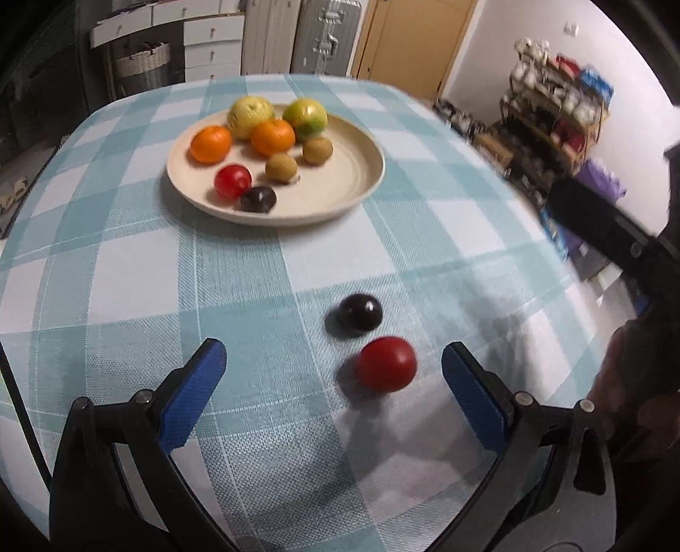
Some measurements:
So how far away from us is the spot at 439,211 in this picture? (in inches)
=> It's roughly 9.6 in from the lens.
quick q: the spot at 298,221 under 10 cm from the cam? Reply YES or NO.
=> NO
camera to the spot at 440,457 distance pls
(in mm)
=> Its depth is about 116 mm.
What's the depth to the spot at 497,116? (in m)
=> It's 1.548 m away.
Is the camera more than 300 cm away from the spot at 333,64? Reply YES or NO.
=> NO
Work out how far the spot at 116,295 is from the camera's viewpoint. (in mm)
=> Roughly 133 mm.
